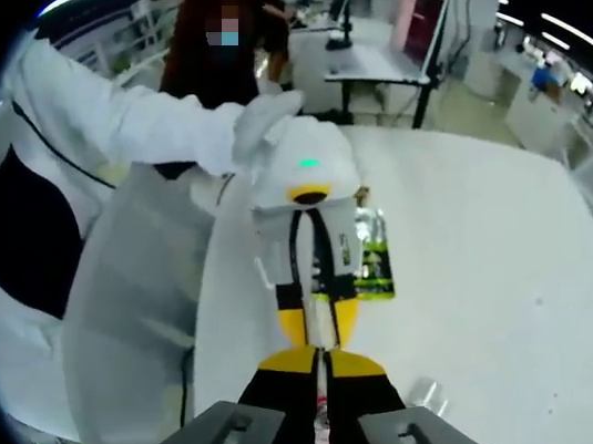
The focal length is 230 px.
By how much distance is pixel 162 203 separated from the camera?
0.34m

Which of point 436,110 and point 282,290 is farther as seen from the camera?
point 436,110

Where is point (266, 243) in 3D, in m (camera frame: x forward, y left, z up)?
(0.190, 0.024, -0.017)

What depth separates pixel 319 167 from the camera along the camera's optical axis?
13.0cm

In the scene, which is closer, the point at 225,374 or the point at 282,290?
the point at 282,290

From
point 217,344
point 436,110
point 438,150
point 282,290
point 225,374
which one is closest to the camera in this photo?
point 282,290

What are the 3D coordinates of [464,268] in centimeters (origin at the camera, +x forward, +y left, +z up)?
(30.6, -27.3, -7.2)

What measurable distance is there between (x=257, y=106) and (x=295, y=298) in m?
0.14

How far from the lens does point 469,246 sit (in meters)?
0.33

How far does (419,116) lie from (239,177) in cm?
64.1

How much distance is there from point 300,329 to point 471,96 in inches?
143.71

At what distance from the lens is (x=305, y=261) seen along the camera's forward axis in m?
0.35

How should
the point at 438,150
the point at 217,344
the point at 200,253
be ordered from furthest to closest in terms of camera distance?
1. the point at 438,150
2. the point at 200,253
3. the point at 217,344

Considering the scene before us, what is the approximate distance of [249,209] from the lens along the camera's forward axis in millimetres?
421

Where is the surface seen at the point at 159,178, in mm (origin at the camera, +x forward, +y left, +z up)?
(325, 221, 72)

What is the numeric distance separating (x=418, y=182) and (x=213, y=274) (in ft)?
1.36

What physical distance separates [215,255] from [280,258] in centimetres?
22.3

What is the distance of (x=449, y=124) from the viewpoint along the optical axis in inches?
70.96

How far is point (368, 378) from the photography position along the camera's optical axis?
71 mm

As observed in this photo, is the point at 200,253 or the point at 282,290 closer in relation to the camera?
the point at 282,290

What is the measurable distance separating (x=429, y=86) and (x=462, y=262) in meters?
0.57

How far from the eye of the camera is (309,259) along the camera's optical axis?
1.150 ft

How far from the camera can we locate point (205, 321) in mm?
310
